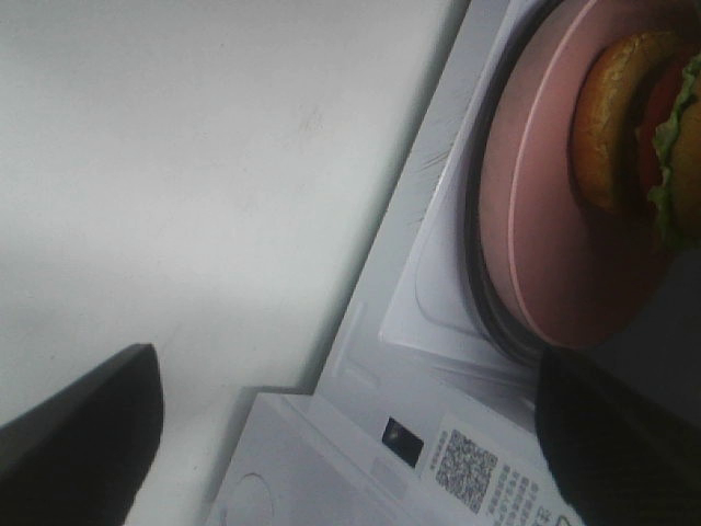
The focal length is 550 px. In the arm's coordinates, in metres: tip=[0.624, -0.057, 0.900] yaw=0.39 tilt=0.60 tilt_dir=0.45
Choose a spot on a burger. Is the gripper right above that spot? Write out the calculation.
Burger: at (635, 121)
Going straight down, the gripper lands at: (150, 220)
Error right in the picture: about 0.245 m
Error up in the picture: about 0.036 m
Picture right, in the arm's axes = (cos(yaw), sin(yaw)) = (cos(0.39), sin(0.39)) = (0.925, 0.380)
Picture up, in the arm's axes = (-sin(yaw), cos(yaw)) = (-0.380, 0.925)
Move = error right * picture right + error up * picture up = 0.245 * (0.925, 0.380) + 0.036 * (-0.380, 0.925) = (0.213, 0.126) m
New position = tip + move = (0.624, -0.057) + (0.213, 0.126) = (0.837, 0.069) m
Distance to move = sqrt(0.213^2 + 0.126^2) = 0.247 m
Lined up (within 0.02 m)? 0.247 >= 0.02, so no
